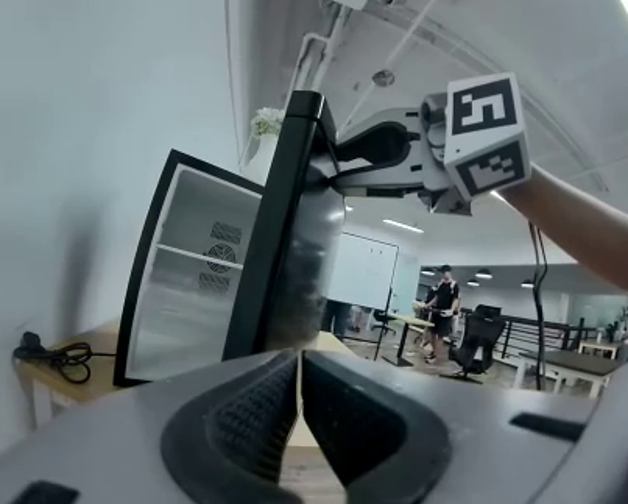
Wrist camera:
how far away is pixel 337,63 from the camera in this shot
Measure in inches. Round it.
97 in or so.
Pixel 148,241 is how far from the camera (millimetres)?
I'd estimate 362 mm.
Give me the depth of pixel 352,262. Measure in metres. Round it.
It's about 3.19 m away.
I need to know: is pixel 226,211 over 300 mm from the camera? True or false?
true
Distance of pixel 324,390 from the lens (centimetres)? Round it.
About 9 cm.
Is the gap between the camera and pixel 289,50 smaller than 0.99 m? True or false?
false
